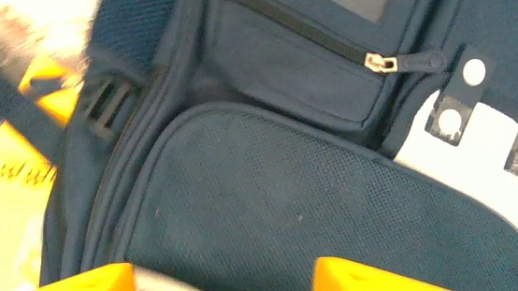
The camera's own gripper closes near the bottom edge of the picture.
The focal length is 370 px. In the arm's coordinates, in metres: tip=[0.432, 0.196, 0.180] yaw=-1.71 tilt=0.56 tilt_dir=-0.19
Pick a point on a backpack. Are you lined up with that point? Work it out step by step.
Backpack: pixel (294, 71)
Spot straight below the gripper: (217, 233)
Error right in the image: about 0.045 m
Error up in the image: about 0.085 m
Image right, in the arm's axes = (cos(yaw), sin(yaw)) = (cos(-1.71), sin(-1.71)) = (-0.139, -0.990)
Image up, in the arm's axes = (-sin(yaw), cos(yaw)) = (0.990, -0.139)
Move = error right * image right + error up * image up = 0.045 * (-0.139, -0.990) + 0.085 * (0.990, -0.139) = (0.078, -0.056) m
Target = tip + move = (0.432, 0.196) + (0.078, -0.056) = (0.510, 0.140) m
Distance to move = sqrt(0.078^2 + (-0.056)^2) = 0.096 m
Lined up (within 0.02 m)? 0.096 >= 0.02, so no
